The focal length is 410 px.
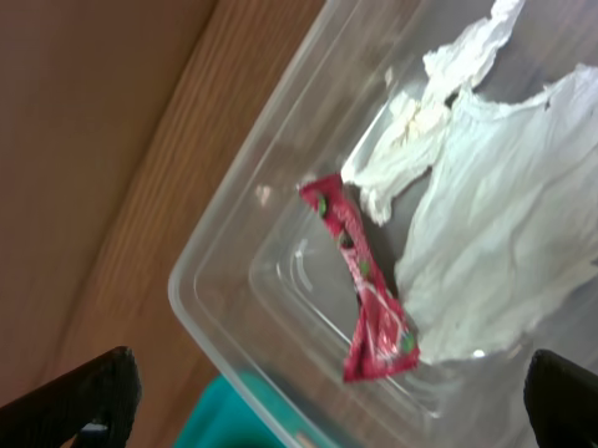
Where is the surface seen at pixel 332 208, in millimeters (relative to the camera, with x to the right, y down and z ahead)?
(21, -9, 245)

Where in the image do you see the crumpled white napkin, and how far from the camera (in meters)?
(511, 237), 0.233 meters

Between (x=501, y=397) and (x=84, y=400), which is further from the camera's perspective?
(x=501, y=397)

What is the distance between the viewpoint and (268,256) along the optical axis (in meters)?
0.325

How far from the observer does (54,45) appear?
29.6cm

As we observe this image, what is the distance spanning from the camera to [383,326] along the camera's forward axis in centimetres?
25.5

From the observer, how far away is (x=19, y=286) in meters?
0.398

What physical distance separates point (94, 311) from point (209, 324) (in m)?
0.264

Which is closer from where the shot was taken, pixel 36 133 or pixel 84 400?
pixel 84 400

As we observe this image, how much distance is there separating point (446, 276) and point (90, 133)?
0.312m

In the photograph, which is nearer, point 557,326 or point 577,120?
point 577,120

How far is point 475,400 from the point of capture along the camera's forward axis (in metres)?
0.258

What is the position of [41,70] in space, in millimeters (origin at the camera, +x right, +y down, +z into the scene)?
(-182, -110, 300)

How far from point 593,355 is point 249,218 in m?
0.230

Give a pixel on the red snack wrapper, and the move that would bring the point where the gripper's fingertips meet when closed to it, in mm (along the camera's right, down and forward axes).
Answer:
[366,296], offset (35, 11, 155)

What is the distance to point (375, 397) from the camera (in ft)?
0.959

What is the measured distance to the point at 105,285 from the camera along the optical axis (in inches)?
17.11

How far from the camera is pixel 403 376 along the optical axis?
0.280 metres

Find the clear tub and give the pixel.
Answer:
(204, 305)

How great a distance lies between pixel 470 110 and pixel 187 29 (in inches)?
10.11
